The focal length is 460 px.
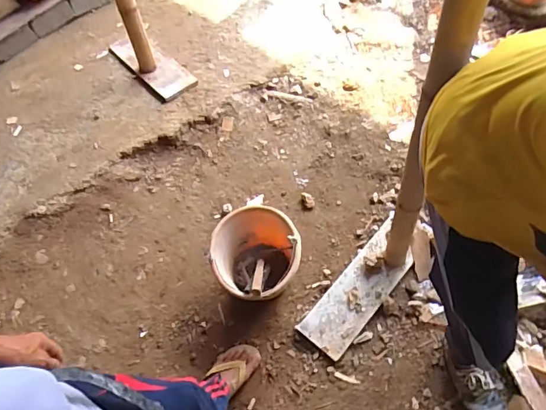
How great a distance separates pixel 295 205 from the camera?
5.194ft

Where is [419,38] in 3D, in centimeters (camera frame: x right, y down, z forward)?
(61.9, -70.4, 189.7)

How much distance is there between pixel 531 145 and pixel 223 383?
3.346 feet

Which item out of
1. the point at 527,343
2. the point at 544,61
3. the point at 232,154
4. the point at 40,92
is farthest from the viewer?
the point at 40,92

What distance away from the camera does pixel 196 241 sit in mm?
1579

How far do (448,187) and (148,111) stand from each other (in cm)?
142.9

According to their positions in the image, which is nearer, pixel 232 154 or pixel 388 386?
pixel 388 386

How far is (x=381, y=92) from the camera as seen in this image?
1777 millimetres

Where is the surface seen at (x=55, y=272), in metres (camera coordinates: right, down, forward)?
(-0.709, 0.221, 1.561)

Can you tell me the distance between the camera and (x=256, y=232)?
1427mm

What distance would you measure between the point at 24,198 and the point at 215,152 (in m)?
0.680

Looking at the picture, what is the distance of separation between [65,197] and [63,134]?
1.084 feet

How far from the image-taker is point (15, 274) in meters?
1.565

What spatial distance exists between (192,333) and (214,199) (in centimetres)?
47.8

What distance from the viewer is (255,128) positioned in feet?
5.785

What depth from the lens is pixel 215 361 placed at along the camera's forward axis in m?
1.343

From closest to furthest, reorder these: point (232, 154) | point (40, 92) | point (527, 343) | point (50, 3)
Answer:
point (527, 343) < point (232, 154) < point (40, 92) < point (50, 3)

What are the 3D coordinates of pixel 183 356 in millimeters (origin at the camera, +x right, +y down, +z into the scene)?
(-265, 451, 1387)

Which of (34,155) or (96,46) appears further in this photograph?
(96,46)

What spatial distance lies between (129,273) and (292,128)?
77.6 centimetres

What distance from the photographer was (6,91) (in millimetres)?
2013

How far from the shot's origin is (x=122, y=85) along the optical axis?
1955 millimetres

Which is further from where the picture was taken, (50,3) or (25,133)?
(50,3)
